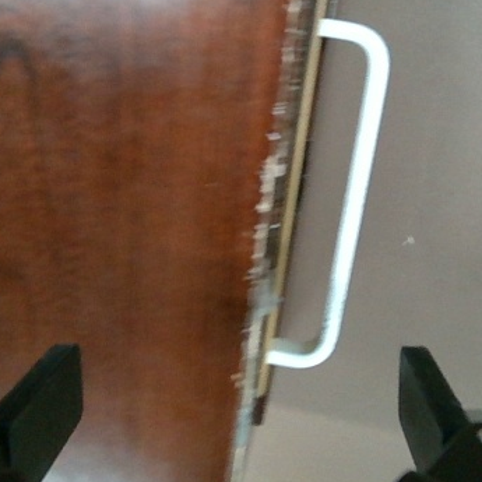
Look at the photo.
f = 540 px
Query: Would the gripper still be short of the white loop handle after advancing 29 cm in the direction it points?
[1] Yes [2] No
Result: 2
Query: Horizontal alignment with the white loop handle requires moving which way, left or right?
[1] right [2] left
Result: 1
